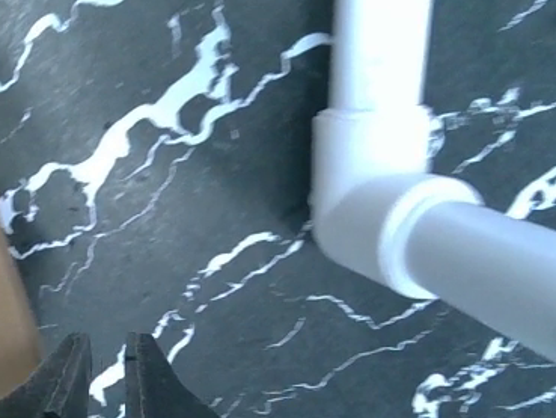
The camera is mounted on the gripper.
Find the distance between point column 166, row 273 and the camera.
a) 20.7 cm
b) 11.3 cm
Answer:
a)
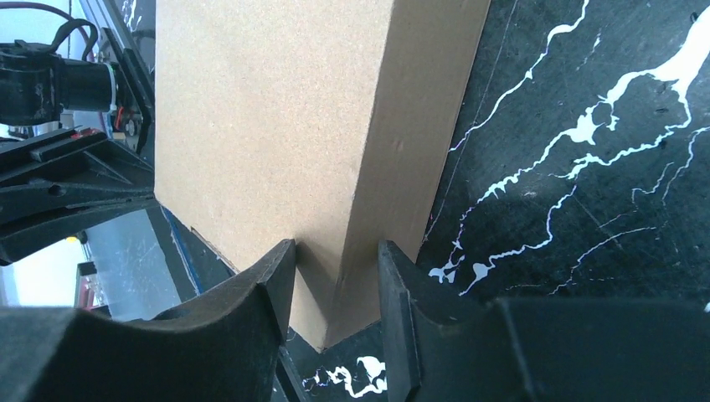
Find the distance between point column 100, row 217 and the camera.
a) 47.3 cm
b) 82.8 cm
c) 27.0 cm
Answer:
c)
